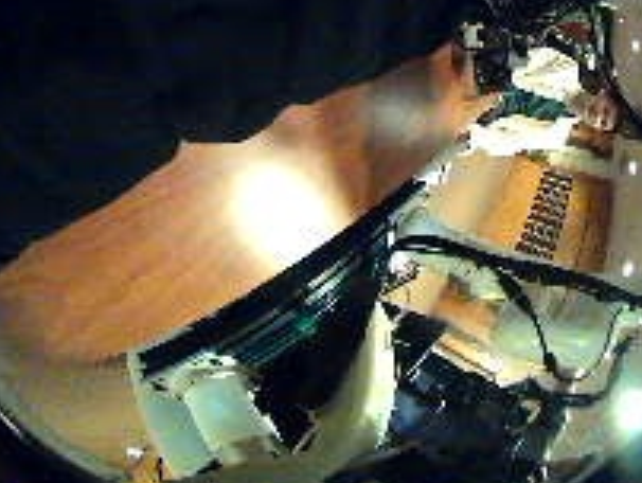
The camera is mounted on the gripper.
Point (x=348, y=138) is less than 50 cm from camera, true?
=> Yes
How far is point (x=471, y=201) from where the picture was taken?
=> 327.2 cm
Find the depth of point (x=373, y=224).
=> 42.4 cm
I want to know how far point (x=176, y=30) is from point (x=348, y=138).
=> 17.1 cm
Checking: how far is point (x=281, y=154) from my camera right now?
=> 17.5 cm
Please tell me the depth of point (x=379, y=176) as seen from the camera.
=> 26.6 cm
